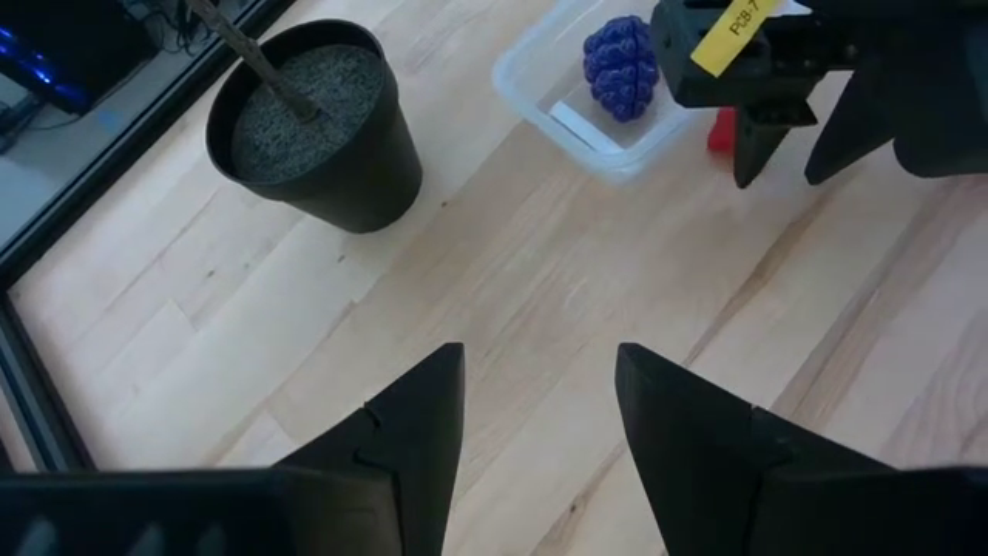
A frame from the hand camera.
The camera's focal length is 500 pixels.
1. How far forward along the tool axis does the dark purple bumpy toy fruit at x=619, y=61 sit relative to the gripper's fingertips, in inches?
about 9.3 in
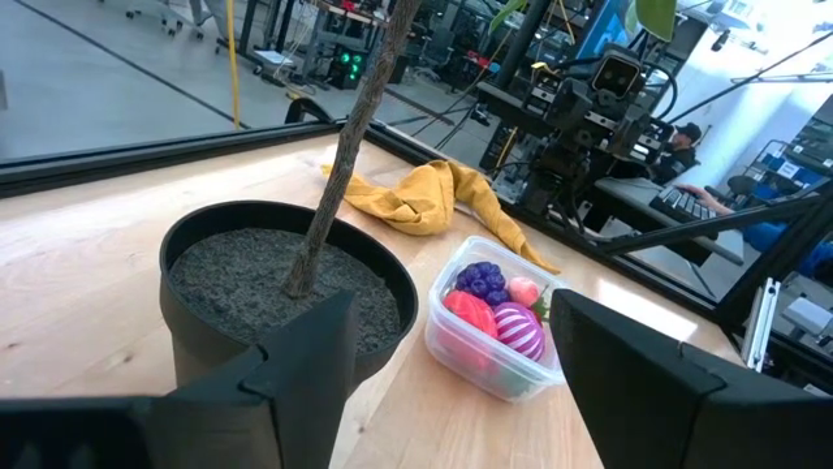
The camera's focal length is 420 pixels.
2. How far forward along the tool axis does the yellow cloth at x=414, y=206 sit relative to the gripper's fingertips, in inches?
about 16.0 in
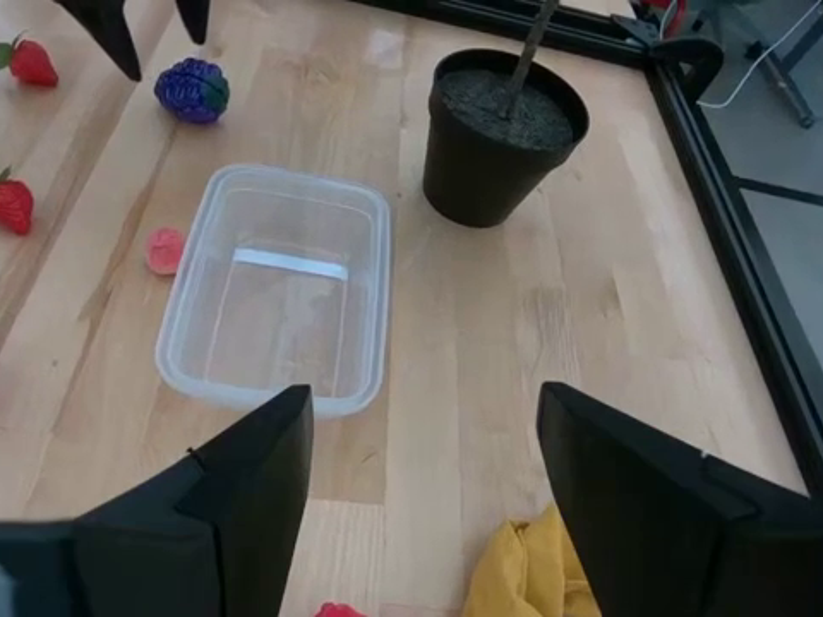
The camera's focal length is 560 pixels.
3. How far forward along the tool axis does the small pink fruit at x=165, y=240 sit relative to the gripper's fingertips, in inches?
about 10.5 in
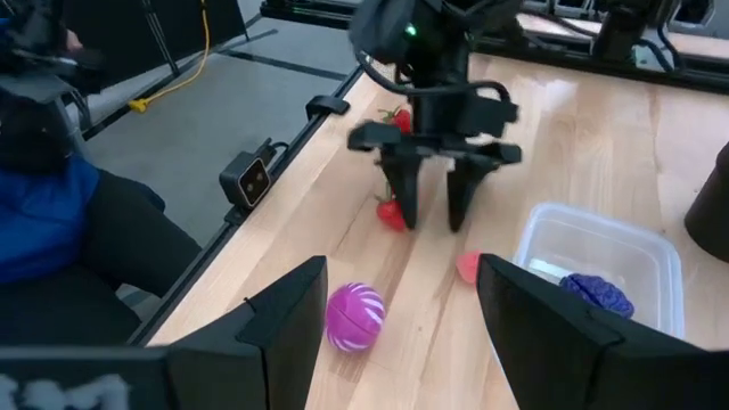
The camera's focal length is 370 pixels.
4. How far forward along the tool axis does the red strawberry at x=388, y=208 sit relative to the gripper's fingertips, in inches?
about 10.2 in
